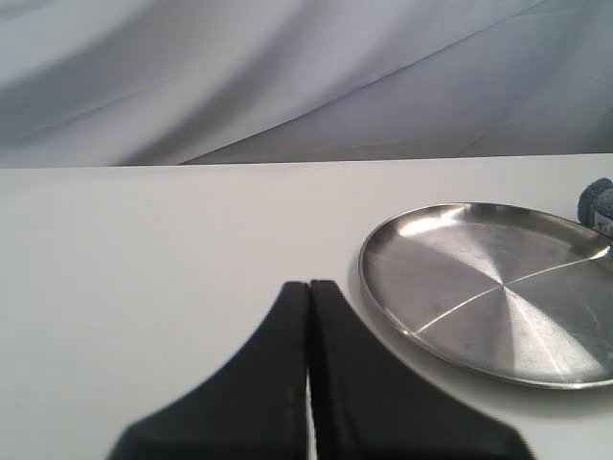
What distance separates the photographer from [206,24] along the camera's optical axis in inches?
32.45

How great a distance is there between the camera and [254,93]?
902 millimetres

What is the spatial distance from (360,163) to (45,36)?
568 millimetres

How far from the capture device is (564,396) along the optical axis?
321mm

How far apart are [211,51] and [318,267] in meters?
0.55

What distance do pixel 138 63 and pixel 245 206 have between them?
0.44 meters

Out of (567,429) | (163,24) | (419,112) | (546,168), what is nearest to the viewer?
(567,429)

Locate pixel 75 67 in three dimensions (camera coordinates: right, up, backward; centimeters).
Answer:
(-39.8, 24.5, -82.6)

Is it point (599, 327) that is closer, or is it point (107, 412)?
point (107, 412)

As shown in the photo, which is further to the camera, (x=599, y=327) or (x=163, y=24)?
(x=163, y=24)

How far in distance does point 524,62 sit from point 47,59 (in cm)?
85.6

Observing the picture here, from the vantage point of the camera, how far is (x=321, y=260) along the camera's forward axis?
0.47m

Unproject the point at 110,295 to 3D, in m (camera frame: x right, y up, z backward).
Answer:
(-0.174, -0.078, -0.426)

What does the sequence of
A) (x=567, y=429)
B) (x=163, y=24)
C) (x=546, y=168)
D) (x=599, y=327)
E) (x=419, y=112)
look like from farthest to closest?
(x=419, y=112), (x=163, y=24), (x=546, y=168), (x=599, y=327), (x=567, y=429)

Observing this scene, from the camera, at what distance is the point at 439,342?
357mm

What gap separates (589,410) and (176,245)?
1.252ft

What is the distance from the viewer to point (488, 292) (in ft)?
1.33

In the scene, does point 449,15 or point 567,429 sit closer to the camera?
point 567,429

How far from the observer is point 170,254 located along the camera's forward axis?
19.02 inches

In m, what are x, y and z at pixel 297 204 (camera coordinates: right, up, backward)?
(-0.009, 0.005, -0.570)

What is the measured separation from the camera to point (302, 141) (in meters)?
0.96

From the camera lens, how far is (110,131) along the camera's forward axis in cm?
89.9

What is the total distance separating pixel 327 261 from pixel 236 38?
1.764 ft
